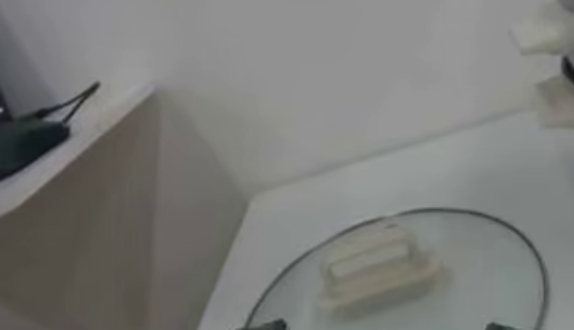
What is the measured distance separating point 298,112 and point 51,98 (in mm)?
337

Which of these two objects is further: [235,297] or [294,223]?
[294,223]

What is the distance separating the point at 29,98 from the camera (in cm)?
78.4

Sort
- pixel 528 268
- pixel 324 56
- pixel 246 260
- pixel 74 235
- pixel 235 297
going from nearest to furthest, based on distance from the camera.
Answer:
pixel 528 268 < pixel 235 297 < pixel 246 260 < pixel 324 56 < pixel 74 235

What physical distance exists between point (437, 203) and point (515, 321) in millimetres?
211

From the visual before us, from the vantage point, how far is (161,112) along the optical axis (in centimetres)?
76.5

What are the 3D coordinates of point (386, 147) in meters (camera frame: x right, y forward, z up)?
(0.142, 0.736, 0.025)

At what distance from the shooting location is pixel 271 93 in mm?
729

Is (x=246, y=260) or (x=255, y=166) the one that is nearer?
(x=246, y=260)

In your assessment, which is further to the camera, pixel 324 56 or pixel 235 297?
pixel 324 56

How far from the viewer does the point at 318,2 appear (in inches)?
26.28

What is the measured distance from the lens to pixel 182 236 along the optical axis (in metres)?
0.849

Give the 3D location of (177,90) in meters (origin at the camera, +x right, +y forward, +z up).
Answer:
(-0.143, 0.748, 0.099)

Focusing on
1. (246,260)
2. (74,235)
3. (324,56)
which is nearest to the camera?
(246,260)

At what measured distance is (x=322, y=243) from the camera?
58.5cm

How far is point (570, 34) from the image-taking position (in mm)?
329

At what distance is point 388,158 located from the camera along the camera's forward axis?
0.716 meters

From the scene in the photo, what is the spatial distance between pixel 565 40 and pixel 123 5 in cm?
55.2

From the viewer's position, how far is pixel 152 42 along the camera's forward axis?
72.5 centimetres

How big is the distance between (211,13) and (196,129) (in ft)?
0.531

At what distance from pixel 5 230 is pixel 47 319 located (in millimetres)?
180

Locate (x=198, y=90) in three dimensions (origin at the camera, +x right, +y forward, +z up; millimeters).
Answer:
(-115, 743, 99)

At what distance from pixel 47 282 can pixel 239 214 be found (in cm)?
35.7
